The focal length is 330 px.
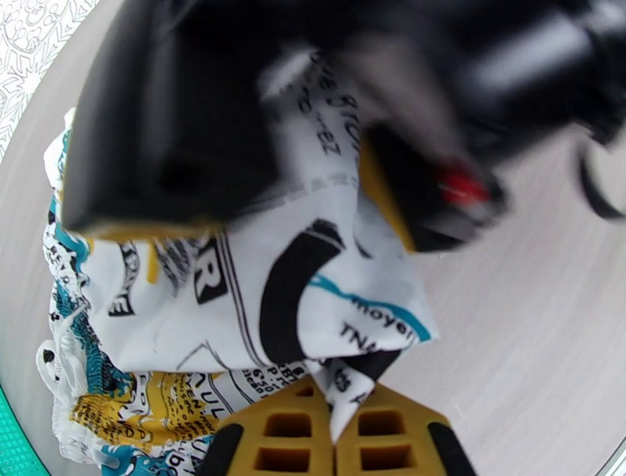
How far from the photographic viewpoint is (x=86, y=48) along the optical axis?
221 mm

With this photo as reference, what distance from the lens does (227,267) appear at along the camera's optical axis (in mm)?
68

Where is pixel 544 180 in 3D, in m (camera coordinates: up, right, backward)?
(0.030, 0.128, -0.154)

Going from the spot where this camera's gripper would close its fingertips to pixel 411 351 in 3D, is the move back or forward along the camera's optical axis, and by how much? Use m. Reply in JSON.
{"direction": "forward", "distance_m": 0.063}

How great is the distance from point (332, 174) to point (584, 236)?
0.177m

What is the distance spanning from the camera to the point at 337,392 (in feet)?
0.215

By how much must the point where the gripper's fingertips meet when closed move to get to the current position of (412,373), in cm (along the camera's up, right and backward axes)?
(-2.2, 4.4, -6.2)

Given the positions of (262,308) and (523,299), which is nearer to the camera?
(262,308)

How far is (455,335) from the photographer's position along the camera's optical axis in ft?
0.497

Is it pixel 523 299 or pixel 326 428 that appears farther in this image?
pixel 523 299

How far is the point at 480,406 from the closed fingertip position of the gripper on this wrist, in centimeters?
11.0

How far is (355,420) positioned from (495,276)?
0.403ft

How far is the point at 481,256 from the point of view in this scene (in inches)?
6.10

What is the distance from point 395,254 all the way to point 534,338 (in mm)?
138

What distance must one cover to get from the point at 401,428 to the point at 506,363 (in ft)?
0.382

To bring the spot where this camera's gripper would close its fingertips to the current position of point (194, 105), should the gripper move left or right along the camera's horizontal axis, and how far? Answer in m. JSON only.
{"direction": "left", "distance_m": 0.018}

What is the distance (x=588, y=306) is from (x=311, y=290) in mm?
184

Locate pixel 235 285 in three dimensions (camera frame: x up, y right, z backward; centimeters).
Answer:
(-1.1, -1.8, -6.7)

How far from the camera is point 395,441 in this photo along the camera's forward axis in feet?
0.181

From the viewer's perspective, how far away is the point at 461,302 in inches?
6.04

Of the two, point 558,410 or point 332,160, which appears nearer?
point 332,160

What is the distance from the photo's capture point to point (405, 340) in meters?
0.061

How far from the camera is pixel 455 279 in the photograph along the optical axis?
0.155 metres

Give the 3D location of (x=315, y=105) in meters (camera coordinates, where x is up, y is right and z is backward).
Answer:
(0.026, -0.001, -0.064)
